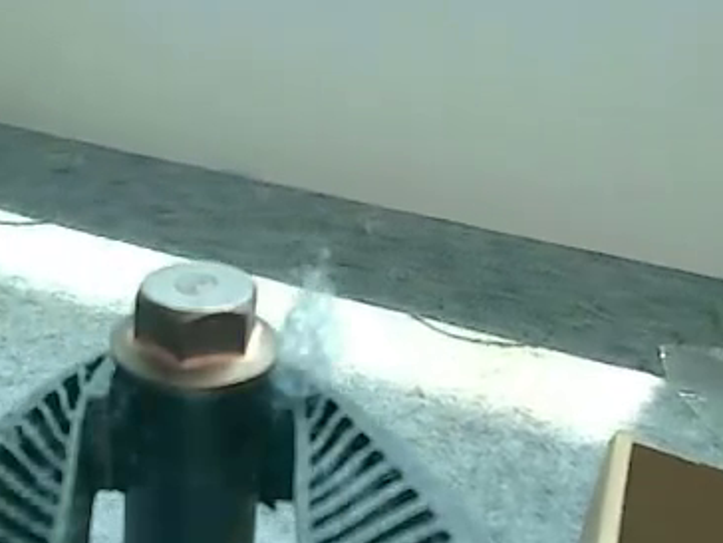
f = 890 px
Q: Give the depth of the bolt at x=195, y=307 relative to the camera. Round it. Reply in plain English.
A: It's 4 inches away.
